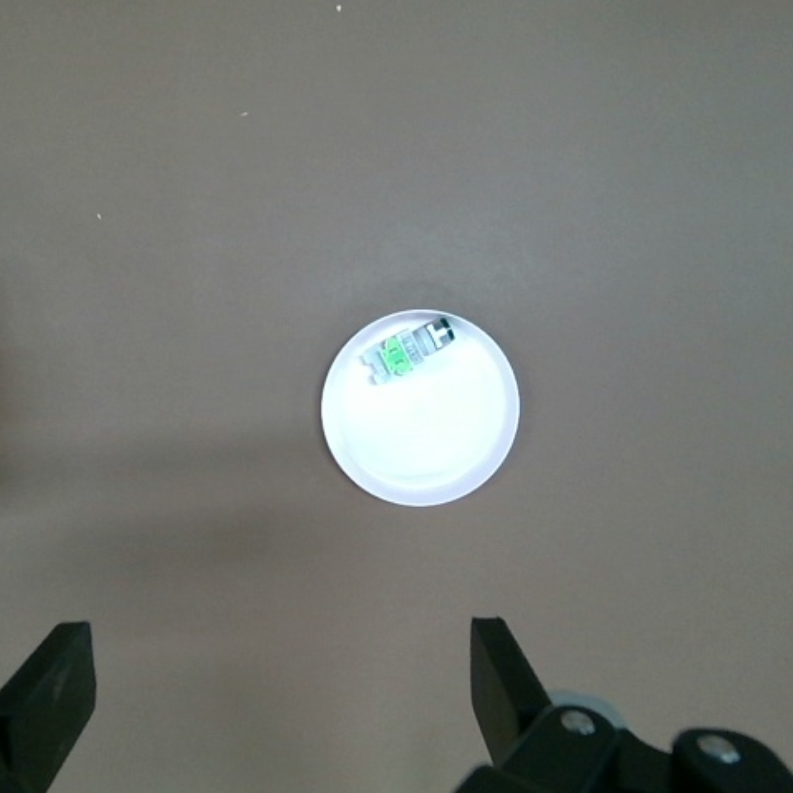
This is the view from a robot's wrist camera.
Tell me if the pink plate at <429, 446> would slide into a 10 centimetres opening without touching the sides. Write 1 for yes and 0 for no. 0
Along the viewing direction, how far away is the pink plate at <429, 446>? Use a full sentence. The pink plate at <429, 446> sits 614 millimetres from the camera.
